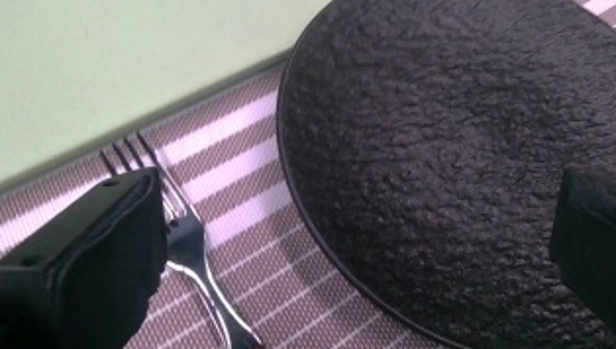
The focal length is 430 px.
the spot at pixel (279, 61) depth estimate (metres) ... 0.227
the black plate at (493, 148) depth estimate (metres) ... 0.210
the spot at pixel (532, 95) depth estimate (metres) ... 0.224
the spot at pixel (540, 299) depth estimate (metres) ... 0.177
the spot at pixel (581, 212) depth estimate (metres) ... 0.080
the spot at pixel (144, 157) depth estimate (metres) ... 0.202
